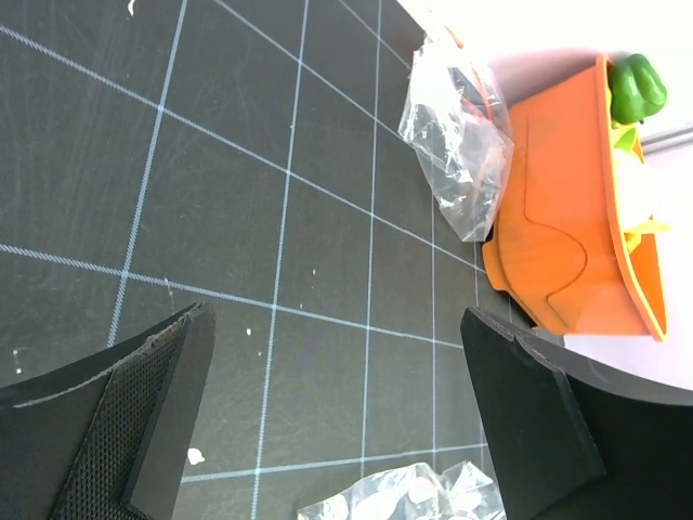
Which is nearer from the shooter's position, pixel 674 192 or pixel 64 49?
pixel 64 49

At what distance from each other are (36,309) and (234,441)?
0.134m

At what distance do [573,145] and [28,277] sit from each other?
57.3 cm

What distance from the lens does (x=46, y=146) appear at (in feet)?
0.698

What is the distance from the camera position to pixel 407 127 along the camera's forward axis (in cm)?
42.6

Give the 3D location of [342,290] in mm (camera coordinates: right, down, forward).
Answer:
(-4, 24, 360)

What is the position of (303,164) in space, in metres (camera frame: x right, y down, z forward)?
(-0.036, -0.081, 0.350)

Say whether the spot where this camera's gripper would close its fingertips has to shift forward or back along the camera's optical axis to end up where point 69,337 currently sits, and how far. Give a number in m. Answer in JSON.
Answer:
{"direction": "forward", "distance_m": 0.058}

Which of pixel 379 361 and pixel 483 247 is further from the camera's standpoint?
pixel 483 247

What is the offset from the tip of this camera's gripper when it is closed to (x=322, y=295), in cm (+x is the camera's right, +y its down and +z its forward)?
(-1.7, 0.8, 19.1)

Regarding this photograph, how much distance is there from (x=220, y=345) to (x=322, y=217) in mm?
139

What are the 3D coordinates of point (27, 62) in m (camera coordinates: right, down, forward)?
(-0.162, -0.101, 0.213)

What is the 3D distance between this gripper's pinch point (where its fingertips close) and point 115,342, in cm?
14.1

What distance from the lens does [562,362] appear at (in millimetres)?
90

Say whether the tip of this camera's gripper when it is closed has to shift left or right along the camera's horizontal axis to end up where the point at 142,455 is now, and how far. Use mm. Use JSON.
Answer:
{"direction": "left", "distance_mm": 43}

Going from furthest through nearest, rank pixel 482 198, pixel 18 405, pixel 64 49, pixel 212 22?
pixel 482 198
pixel 212 22
pixel 64 49
pixel 18 405

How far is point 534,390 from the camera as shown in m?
0.094

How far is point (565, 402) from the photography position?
8.1 cm

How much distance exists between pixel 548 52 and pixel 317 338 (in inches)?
22.32

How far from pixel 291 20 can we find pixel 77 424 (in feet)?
1.250

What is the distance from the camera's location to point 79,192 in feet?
0.725

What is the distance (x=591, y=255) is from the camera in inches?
18.69

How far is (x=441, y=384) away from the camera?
0.447 m

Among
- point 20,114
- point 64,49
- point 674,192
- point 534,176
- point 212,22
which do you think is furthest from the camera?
point 674,192

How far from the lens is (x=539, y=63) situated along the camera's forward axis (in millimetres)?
639

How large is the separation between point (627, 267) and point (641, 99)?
0.301 m
